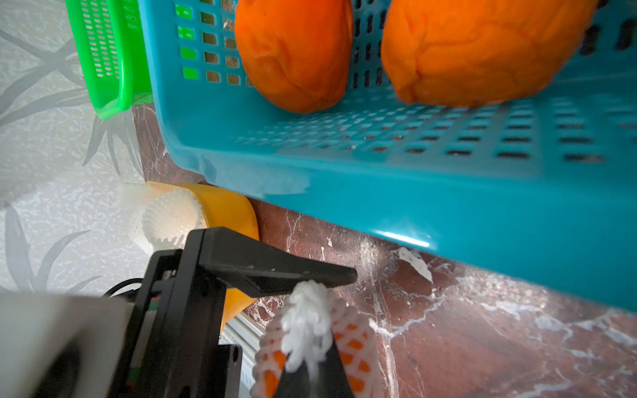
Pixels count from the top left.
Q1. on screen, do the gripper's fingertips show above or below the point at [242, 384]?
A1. above

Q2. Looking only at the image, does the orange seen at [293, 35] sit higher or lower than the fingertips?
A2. higher

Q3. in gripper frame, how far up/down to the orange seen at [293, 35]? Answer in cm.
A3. up: 11 cm

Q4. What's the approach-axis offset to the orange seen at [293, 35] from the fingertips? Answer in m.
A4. about 0.07 m

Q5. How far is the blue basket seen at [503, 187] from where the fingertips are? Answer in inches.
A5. about 3 in

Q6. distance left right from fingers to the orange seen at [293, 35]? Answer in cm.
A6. left: 1 cm

